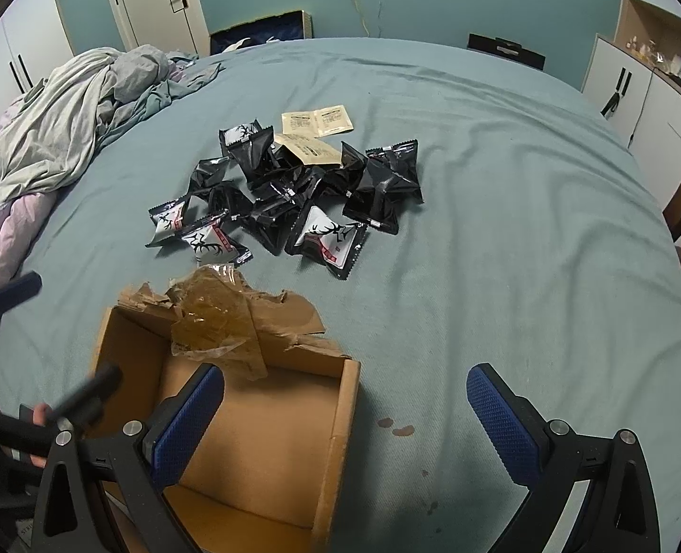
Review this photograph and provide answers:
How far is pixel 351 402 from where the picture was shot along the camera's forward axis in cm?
12.9

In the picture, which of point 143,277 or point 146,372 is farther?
point 143,277

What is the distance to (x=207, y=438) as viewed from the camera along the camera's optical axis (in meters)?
0.185

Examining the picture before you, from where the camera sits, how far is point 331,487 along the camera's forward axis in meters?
0.110

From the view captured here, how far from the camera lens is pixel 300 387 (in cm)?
20.4

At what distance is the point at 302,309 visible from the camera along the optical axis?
6.39 inches

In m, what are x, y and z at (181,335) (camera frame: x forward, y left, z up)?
(0.155, 0.096, -0.035)

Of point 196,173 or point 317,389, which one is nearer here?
point 317,389

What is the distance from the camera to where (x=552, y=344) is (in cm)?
19.7

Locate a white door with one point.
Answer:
(155, 4)

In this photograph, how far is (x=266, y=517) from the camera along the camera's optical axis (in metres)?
0.154

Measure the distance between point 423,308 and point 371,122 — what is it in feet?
0.910

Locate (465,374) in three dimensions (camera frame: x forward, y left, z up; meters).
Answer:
(0.197, -0.094, -0.074)

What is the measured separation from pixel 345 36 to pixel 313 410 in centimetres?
183.8

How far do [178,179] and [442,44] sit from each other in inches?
62.69

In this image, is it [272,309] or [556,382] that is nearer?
[272,309]

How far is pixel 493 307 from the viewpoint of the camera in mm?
221

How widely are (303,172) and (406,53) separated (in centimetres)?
55.5
